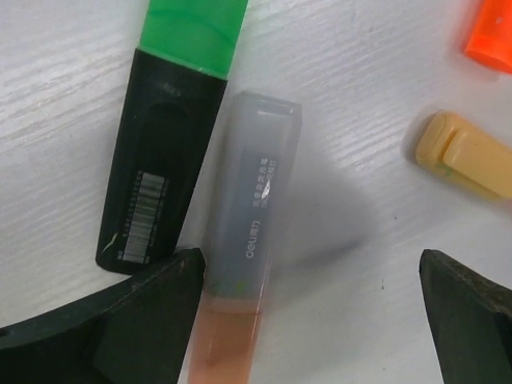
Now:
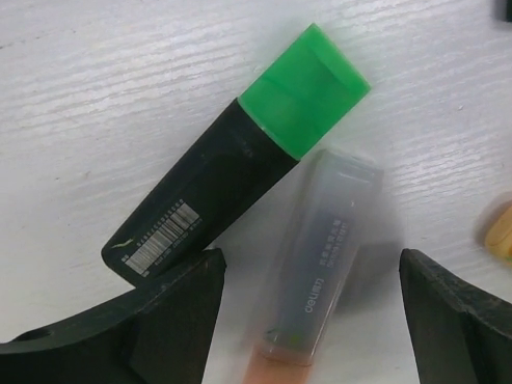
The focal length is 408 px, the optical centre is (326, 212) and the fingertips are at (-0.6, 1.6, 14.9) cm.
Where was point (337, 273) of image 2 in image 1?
[271, 211]
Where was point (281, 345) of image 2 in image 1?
[228, 296]
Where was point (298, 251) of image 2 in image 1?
[231, 197]
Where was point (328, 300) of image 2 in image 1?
[268, 240]
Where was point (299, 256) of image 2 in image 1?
[232, 201]
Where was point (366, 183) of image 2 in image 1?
[286, 117]
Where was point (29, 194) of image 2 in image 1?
out of view
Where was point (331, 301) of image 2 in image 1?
[272, 242]
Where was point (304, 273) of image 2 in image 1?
[240, 219]
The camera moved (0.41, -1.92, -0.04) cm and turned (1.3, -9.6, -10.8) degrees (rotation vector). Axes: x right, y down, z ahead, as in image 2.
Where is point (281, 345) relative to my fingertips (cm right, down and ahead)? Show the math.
In image 1: (228, 296)
Lens distortion: small
Without the rotation = (228, 296) rotated by (-1.3, 9.6, 10.8) degrees = (283, 290)
Disparity in y = 290 − 345 = -55 px
Pixels from centre = 290 − 212 = 78 px
Depth = (focal length × move down − pixels from centre × move ahead) ÷ disparity = (408 × (-1.92) − 78 × (-0.04)) ÷ (-55) = (-783.36 − (-3.12)) ÷ (-55) = -780.24 ÷ (-55) = 14.2 cm
Right of the camera = (x − centre x) × depth ÷ focal length = (281 − 326) × 14.2 ÷ 408 = -1.6 cm
Down from the camera = (y − centre y) × depth ÷ focal length = (345 − 212) × 14.2 ÷ 408 = 4.6 cm
From the fingertips = (right, down, depth) − fingertips = (-1.6, 4.6, 14.2) − (-0.6, 1.6, 14.9) = (-1.0, 3.0, -0.7) cm
Would closing now pinch that exact spot? maybe
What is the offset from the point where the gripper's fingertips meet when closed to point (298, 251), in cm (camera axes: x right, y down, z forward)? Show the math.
In image 1: (231, 197)
Lens distortion: small
Without the rotation = (231, 197) rotated by (-1.3, 9.6, 10.8) degrees = (304, 196)
Disparity in y = 196 − 251 = -55 px
Pixels from centre = 196 − 212 = -16 px
Depth = (focal length × move down − pixels from centre × move ahead) ÷ disparity = (408 × (-1.92) − (-16) × (-0.04)) ÷ (-55) = (-783.36 − 0.64) ÷ (-55) = -784 ÷ (-55) = 14.3 cm
Right of the camera = (x − centre x) × depth ÷ focal length = (298 − 326) × 14.3 ÷ 408 = -1.0 cm
Down from the camera = (y − centre y) × depth ÷ focal length = (251 − 212) × 14.3 ÷ 408 = 1.4 cm
From the fingertips = (right, down, depth) − fingertips = (-1.0, 1.4, 14.3) − (-0.6, 1.6, 14.9) = (-0.4, -0.2, -0.6) cm
Would closing now pinch that exact spot? yes
